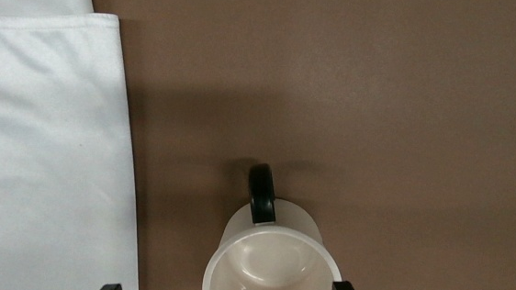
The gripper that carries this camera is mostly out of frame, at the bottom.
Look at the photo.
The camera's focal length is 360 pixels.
Input: How much should the end effector move right or left, up or down, and forward or back to get to the cloth at (46, 193)?
Output: 0.175 m left, 0.009 m up, 0.162 m forward
Input: Is the cup at a distance of less than 0.4 m from the tips of the gripper fingers? Yes or no?
Output: yes
